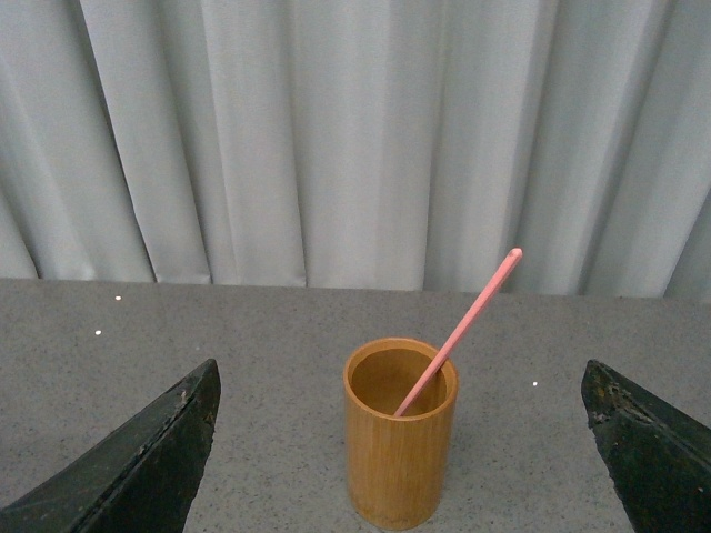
Q: Measured only along the gripper's pointing direction, how far away from the fingertips is the holder near x=400, y=434?
(1) 32.5 cm (2) 11.8 cm (3) 53.9 cm (4) 19.6 cm
A: 2
Q: In this picture, the holder near x=400, y=434 is left of the gripper or right?
(1) left (2) right
A: 2
Q: Give the vertical distance between the gripper's pointing direction and the holder near x=400, y=434 in the hand-mounted camera view.
(1) down by 16.4 cm (2) up by 16.4 cm
A: 1
